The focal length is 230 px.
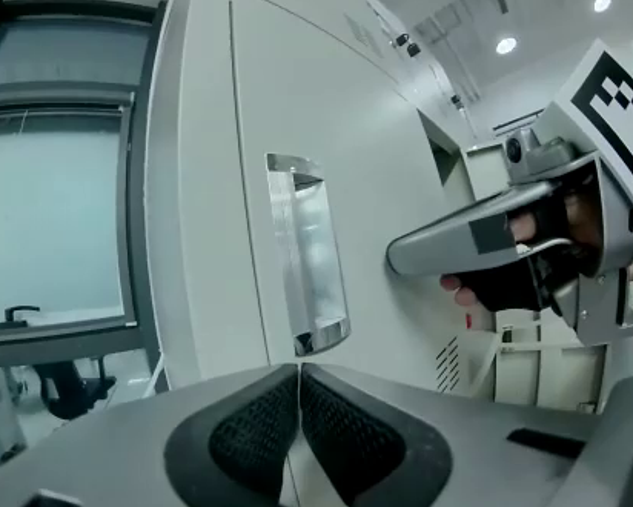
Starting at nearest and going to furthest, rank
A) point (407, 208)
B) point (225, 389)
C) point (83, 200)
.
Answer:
point (225, 389)
point (407, 208)
point (83, 200)

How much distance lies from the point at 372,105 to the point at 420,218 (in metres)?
0.127

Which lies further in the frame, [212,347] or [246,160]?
[246,160]

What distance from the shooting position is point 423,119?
1.123 ft

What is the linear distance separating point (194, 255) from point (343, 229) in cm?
9.1

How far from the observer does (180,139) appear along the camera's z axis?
8.9cm

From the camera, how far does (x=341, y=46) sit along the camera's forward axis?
20.7 centimetres

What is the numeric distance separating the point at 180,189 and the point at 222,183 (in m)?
0.019

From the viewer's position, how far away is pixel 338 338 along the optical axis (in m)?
0.129

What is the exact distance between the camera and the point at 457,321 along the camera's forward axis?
260 millimetres

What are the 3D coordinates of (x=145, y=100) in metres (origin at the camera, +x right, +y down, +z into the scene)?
(-0.637, -0.583, 0.653)

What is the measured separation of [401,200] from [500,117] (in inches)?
293.14

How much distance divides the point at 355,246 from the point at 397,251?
0.027 meters

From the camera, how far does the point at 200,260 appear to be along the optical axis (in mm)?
89

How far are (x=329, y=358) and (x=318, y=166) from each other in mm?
115

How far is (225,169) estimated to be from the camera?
0.101 meters

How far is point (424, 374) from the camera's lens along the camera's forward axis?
192mm

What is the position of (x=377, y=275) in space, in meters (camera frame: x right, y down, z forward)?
(0.043, 0.016, 0.163)

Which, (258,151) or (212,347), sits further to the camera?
(258,151)

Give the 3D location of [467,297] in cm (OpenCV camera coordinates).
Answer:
(11.2, 3.2, 15.6)

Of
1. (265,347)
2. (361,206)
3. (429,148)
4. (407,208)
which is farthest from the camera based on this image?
(429,148)

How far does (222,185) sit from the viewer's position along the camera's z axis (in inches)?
3.91

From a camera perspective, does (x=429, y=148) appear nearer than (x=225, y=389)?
No
